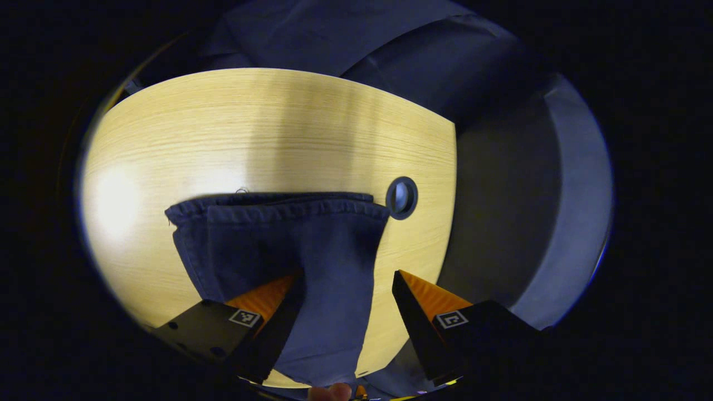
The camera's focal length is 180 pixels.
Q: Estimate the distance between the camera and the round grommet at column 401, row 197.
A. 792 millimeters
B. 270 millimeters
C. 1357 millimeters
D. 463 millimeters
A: B.
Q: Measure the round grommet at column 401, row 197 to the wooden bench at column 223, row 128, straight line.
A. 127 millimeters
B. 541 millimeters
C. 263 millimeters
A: C.
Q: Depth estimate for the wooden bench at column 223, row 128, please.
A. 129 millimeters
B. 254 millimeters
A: A.
